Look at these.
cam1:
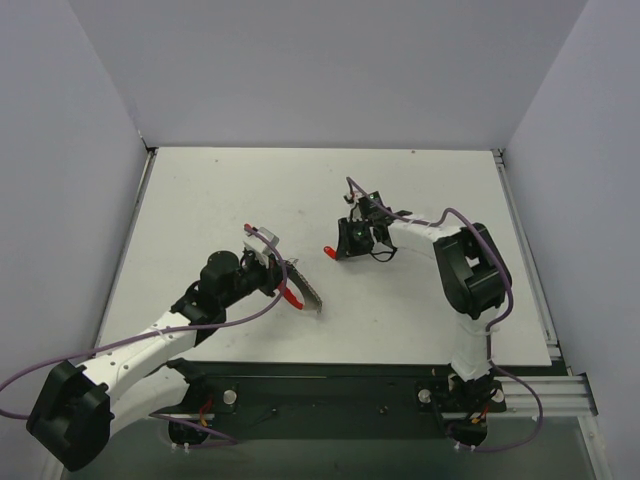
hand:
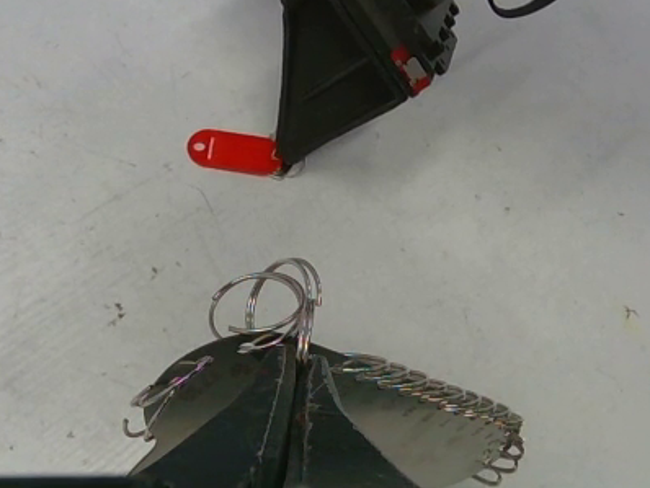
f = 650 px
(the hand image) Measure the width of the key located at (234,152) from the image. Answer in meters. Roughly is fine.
0.02 m
